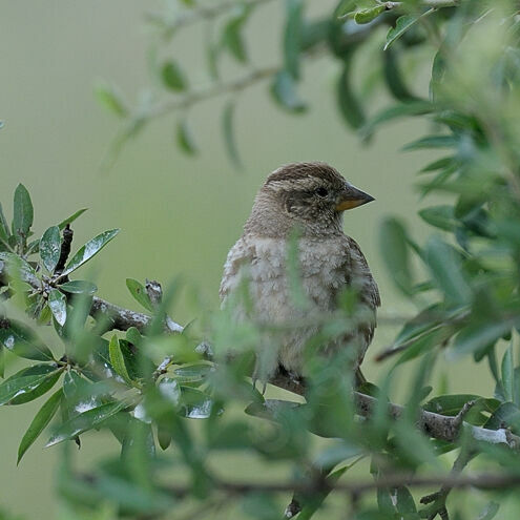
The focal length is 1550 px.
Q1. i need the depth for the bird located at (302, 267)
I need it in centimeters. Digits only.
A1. 65.3

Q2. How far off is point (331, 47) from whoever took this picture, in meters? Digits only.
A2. 0.628

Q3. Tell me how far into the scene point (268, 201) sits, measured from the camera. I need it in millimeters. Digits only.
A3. 748

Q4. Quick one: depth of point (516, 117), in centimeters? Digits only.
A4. 35.6

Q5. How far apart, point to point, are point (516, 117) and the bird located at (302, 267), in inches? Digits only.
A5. 12.1

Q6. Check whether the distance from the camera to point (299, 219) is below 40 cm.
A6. no

